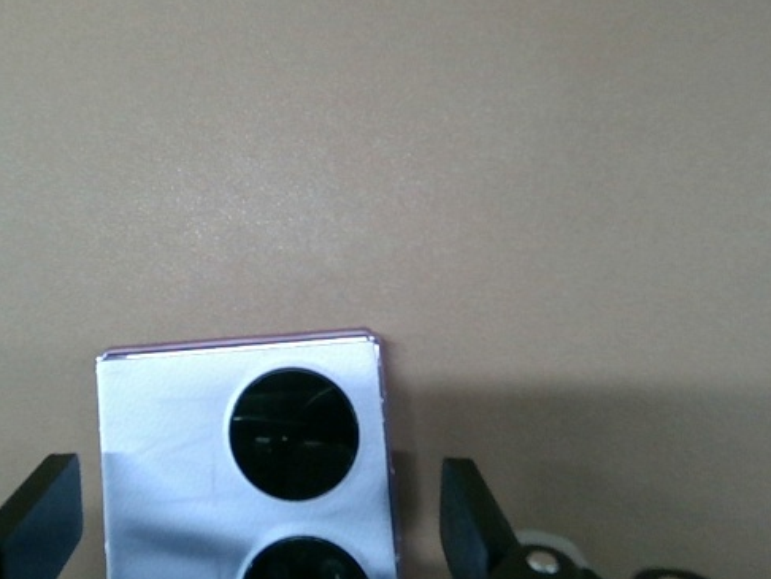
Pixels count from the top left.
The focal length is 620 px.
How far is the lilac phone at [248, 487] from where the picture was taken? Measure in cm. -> 14.5 cm.
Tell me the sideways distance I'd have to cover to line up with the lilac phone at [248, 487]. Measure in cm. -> Left: 0.3 cm.
